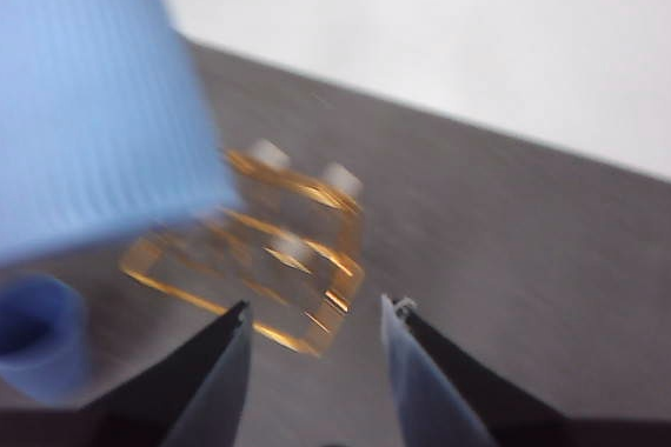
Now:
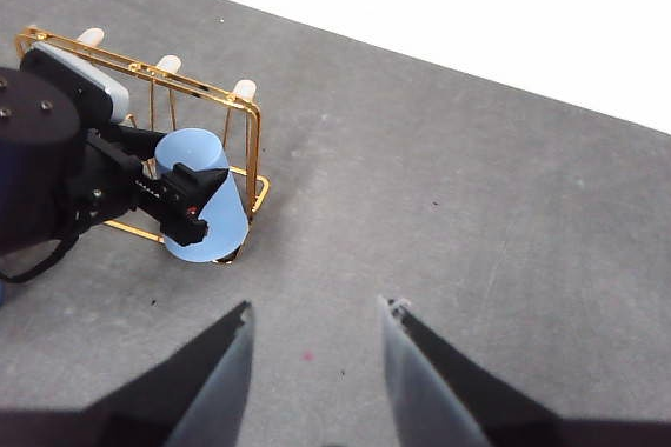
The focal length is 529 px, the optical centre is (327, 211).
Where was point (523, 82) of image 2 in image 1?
[635, 162]
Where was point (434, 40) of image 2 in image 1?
[536, 118]
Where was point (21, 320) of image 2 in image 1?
hidden
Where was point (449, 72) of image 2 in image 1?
[551, 150]
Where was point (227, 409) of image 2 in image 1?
on the gripper
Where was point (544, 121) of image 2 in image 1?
[661, 206]
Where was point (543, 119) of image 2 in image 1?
[659, 203]
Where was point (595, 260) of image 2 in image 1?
out of view
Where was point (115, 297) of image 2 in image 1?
hidden
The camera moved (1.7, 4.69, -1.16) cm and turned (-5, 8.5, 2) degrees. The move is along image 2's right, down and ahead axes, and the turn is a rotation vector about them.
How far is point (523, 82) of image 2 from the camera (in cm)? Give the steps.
Match in image 1: (635, 162)
Lens distortion: small
Without the rotation = (635, 162) rotated by (5, -8.5, -2) degrees = (538, 111)
Parallax in y = 111 - 82 = 29 px
Pixels from centre = 111 - 211 = -100 px
Depth = (focal length × move down - pixels from centre × move ahead) / parallax = (529 × 4.69 - (-100) × (-1.16)) / 29 = (2481.01 - 116) / 29 = 2365.01 / 29 = 81.6 cm
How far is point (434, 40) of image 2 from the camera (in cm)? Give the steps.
Match in image 1: (536, 118)
Lens distortion: small
Without the rotation = (536, 118) rotated by (5, -8.5, -2) degrees = (449, 69)
Parallax in y = 69 - 40 = 29 px
Pixels from centre = 69 - 211 = -142 px
Depth = (focal length × move down - pixels from centre × move ahead) / parallax = (529 × 4.69 - (-142) × (-1.16)) / 29 = (2481.01 - 164.72) / 29 = 2316.29 / 29 = 79.9 cm
